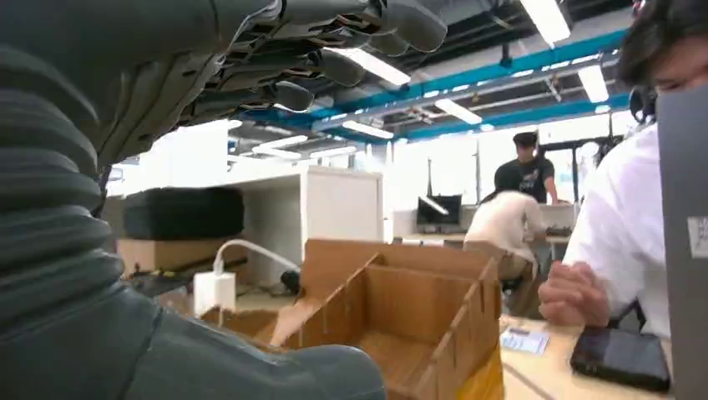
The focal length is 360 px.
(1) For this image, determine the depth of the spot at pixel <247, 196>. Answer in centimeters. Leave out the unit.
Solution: 91.8
